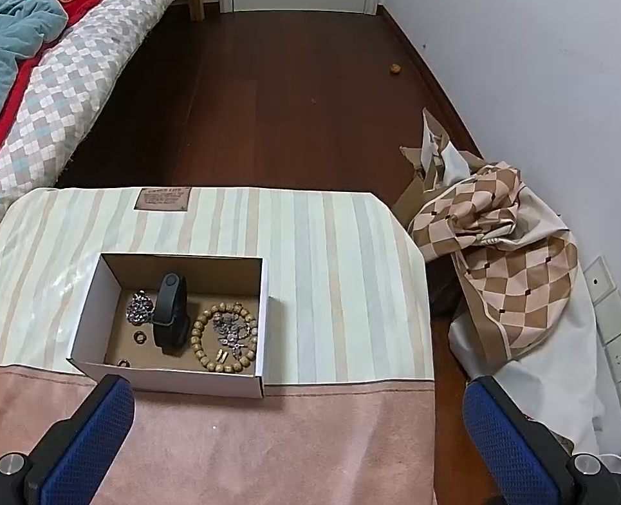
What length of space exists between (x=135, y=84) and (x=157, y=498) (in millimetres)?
1675

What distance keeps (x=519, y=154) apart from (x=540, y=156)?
0.324ft

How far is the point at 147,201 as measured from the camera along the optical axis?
50.8 centimetres

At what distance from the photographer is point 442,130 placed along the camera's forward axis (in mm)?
1010

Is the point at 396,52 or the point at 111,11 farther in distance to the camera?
the point at 396,52

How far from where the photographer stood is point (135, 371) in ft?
1.018

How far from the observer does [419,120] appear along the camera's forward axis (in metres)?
1.469

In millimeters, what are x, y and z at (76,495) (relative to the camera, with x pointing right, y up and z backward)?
(-53, -55, -66)

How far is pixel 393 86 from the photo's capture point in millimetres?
1606

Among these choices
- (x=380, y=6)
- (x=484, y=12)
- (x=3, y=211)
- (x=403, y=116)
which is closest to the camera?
(x=3, y=211)

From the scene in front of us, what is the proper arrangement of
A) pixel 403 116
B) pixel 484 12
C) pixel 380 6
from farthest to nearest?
pixel 380 6 → pixel 403 116 → pixel 484 12

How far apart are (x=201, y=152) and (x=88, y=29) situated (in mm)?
566

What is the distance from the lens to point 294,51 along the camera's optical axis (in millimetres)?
1738

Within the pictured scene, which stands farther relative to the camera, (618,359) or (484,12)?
(484,12)

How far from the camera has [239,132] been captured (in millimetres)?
1336

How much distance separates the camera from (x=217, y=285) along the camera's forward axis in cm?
41.9

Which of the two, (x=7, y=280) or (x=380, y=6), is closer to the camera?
(x=7, y=280)

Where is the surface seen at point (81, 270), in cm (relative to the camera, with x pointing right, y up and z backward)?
(-28.6, -2.0, -43.8)

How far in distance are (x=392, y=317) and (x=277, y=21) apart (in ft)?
6.844

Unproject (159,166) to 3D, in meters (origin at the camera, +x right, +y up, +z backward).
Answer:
(-0.492, 0.284, -1.212)

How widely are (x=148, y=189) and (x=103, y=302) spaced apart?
8.07 inches

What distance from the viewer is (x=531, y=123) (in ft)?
3.051

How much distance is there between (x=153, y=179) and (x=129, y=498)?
1050 mm
